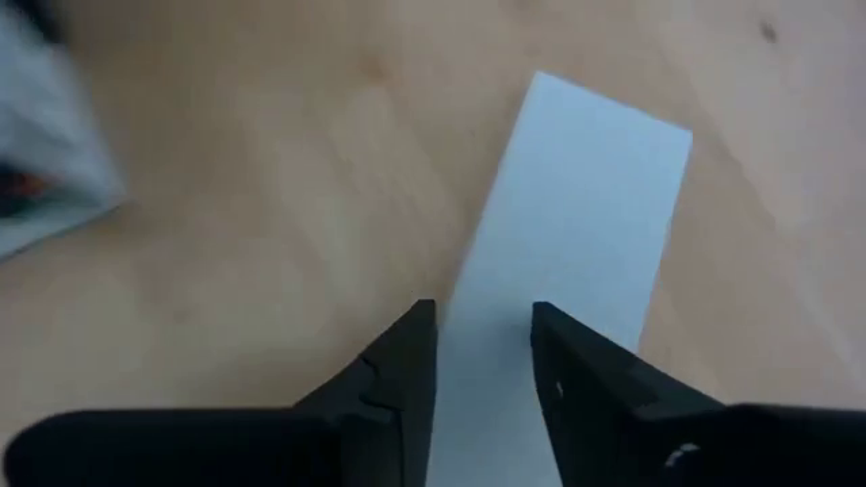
1. Which way, up or down in the wrist camera picture, should the jaws move so they point straight at the flat white strip at column 575, row 244?
up
2. To center the gripper on the flat white strip at column 575, row 244, go left or right?
right
3. Along the gripper's pointing direction, how far is the fingertip plane from the flat white strip at column 575, row 244? Roughly is fine.
2 cm
